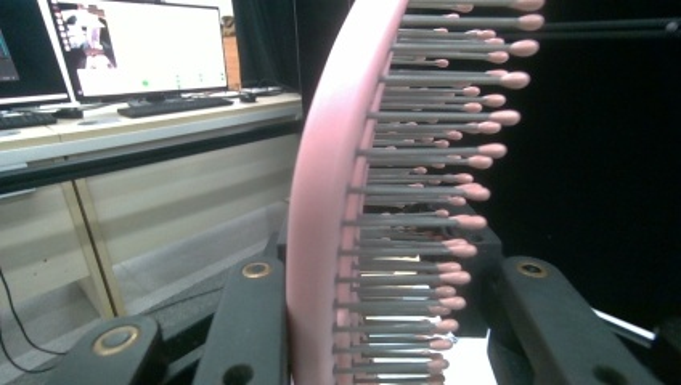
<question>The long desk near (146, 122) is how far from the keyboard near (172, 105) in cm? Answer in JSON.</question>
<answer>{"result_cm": 27.4}</answer>
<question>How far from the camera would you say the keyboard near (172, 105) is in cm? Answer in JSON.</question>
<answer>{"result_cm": 141.2}</answer>
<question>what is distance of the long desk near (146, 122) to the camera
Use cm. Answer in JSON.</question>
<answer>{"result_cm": 116.8}</answer>
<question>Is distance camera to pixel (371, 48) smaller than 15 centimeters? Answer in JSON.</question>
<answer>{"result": true}</answer>
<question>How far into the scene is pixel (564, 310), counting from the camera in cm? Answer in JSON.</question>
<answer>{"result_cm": 6.1}</answer>
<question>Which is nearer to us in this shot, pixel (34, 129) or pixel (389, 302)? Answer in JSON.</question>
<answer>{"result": "pixel (389, 302)"}</answer>
